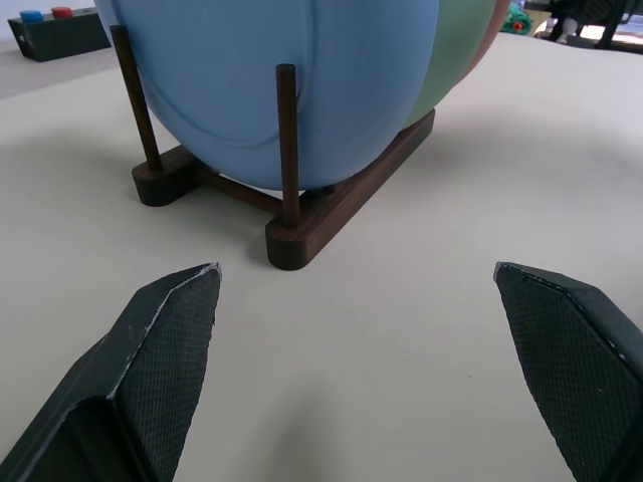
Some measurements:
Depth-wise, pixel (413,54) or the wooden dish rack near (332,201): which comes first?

Pixel (413,54) and the wooden dish rack near (332,201) differ in depth, and the closer of them is pixel (413,54).

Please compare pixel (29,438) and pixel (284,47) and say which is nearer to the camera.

Of pixel (29,438) and pixel (284,47), nearest the camera position is pixel (29,438).

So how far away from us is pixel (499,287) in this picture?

Pixel (499,287) sits 10.1 cm from the camera.

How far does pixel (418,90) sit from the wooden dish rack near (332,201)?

A string stretched from the wooden dish rack near (332,201) to pixel (418,90) would measure 7.7 cm.

